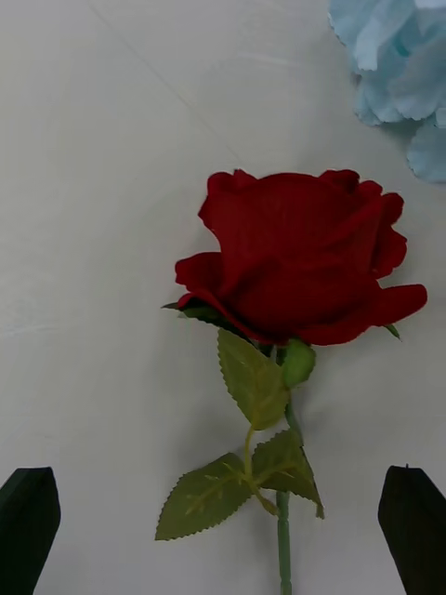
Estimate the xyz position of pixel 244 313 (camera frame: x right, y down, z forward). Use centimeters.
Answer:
(0.8, 0.6, 12.6)

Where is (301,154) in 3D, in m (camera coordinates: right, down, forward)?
(0.042, -0.074, 0.188)

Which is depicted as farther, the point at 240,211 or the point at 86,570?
the point at 86,570

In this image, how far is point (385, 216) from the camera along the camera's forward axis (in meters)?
0.130

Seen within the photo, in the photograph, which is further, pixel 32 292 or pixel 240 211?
pixel 32 292

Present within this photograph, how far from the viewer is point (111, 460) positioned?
6.85 inches

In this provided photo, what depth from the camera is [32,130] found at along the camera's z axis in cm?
18.1

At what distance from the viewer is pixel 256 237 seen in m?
0.118

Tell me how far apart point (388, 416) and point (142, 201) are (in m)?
0.165

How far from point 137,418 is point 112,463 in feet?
0.079

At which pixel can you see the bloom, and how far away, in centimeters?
[297,265], 11.3 centimeters

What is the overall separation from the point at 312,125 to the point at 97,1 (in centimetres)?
12.9

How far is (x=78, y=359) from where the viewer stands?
17.6 centimetres

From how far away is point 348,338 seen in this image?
123mm

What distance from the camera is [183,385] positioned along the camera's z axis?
7.01 inches

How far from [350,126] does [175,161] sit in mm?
94

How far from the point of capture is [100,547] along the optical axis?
0.562 feet

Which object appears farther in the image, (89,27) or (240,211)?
(89,27)
